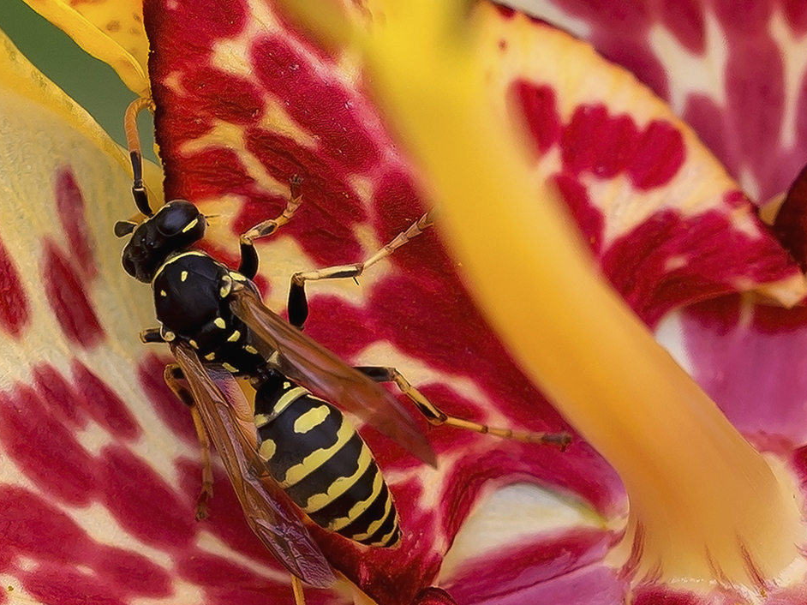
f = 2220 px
Prompt: What distance separates the wasp seen at x=284, y=387 from the camera?
A) 0.082 metres
B) 0.017 metres
C) 0.038 metres
Response: A

Prompt: Q: distance between the spot at x=343, y=106 and the wasp seen at x=284, y=387 in meters?
Response: 0.011 metres

Prompt: Where along the depth axis is the spot at x=730, y=310, counting from the camera?
A) 0.087 metres
B) 0.122 metres
C) 0.172 metres
Response: A

Prompt: Find the depth of the spot at x=576, y=474.
A) 0.180 metres
B) 0.085 metres
Response: B

Prompt: Depth estimate for the spot at x=305, y=444, please.
A) 0.125 metres
B) 0.078 metres
Response: B

Prompt: Please tell me the depth of the spot at x=343, y=106 as seen from the camera.
A) 0.020 metres
B) 0.041 metres
C) 0.082 metres
D) 0.166 metres
Response: C

